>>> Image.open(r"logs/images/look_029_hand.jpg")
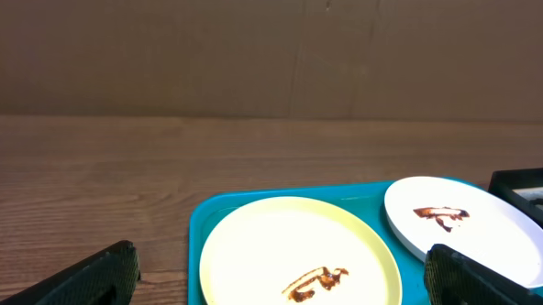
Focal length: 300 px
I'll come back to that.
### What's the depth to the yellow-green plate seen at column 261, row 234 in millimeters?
~324 mm

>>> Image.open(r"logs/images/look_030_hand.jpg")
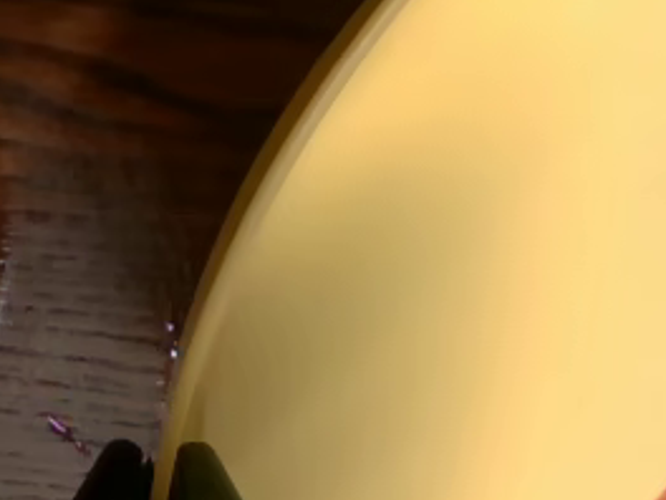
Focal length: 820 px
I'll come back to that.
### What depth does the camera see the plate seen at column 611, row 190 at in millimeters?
~122 mm

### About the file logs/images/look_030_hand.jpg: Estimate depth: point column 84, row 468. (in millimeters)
~148 mm

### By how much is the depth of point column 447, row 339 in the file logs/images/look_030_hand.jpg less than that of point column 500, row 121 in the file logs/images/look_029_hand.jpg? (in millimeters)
611 mm

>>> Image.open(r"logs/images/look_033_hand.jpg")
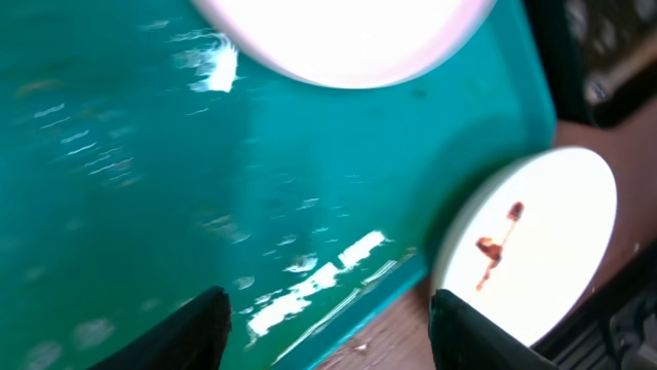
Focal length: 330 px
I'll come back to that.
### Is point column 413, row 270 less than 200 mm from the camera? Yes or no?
no

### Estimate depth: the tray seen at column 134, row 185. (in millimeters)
~178 mm

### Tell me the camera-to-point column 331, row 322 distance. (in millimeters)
~237 mm

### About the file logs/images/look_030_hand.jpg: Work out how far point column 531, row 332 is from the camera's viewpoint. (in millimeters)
~124 mm

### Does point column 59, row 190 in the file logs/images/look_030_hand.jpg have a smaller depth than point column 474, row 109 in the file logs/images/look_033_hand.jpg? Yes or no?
yes

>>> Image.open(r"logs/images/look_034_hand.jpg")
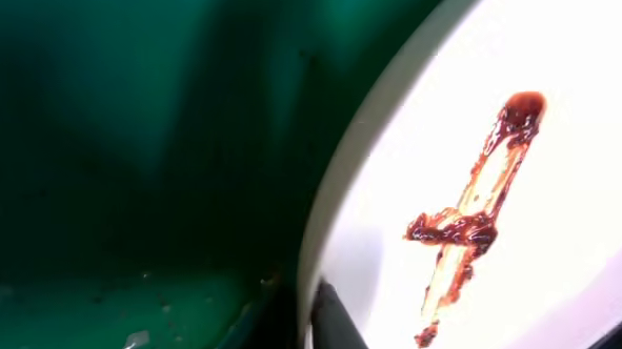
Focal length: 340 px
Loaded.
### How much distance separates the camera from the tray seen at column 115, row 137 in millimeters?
~70 mm

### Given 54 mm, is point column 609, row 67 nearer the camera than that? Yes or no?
no

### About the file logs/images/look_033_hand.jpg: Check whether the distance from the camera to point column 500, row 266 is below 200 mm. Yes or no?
no

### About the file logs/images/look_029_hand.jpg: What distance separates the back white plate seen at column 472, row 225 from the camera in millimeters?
~364 mm

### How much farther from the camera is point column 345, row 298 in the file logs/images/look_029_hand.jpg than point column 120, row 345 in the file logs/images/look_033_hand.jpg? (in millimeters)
74 mm

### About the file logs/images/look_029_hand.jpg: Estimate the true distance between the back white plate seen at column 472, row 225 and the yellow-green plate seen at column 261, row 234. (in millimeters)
~268 mm

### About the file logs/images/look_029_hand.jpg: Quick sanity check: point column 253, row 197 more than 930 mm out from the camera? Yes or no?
no

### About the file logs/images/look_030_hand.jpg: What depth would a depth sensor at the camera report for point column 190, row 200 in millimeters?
~129 mm

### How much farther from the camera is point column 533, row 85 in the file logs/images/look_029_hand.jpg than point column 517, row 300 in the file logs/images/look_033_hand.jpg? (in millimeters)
397 mm

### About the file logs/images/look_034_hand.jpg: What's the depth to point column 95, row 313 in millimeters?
~86 mm

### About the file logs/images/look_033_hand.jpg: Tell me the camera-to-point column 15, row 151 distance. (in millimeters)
~157 mm

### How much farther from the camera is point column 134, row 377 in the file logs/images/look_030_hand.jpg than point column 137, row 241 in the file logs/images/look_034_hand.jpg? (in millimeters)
60 mm

